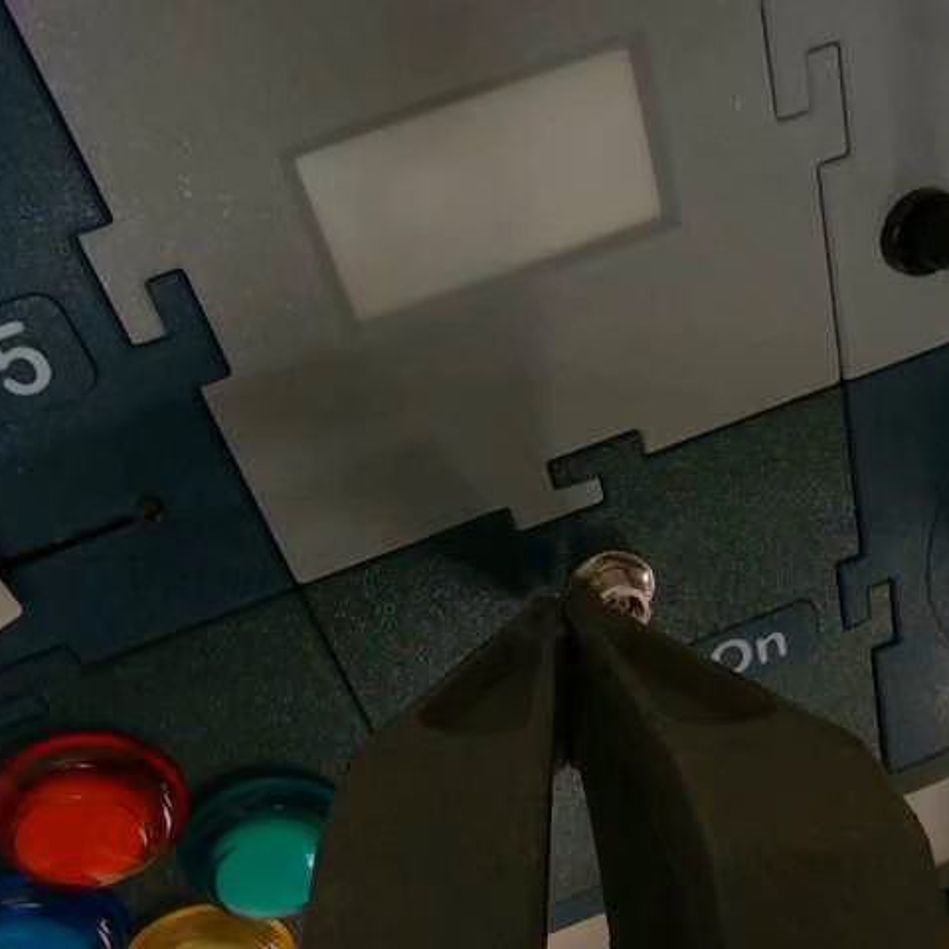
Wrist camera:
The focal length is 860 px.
If the gripper fingers can only open to 1.6 inches, is the pale grey rectangular plate @ (481, 178) too wide to fit between them? Format: JSON Answer: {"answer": false}
Without touching the camera, which way should the top switch be moved sideways so that it's centred horizontally in the frame? Format: JSON Answer: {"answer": "left"}
On screen, must the pale grey rectangular plate @ (481, 178) move down or up to reach the top switch? Format: JSON Answer: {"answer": "down"}
